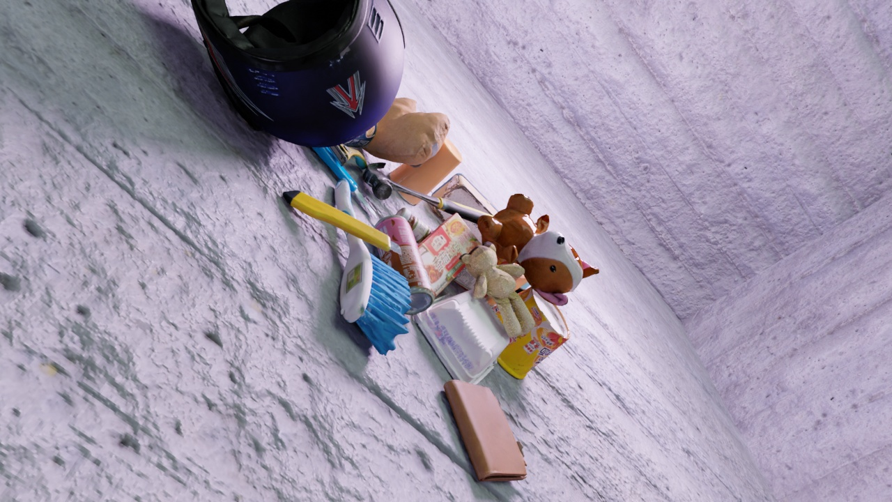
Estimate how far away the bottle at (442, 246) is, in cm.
108.0
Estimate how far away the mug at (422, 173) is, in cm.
117.4
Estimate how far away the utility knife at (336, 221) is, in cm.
81.1
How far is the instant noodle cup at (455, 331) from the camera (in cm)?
95.7
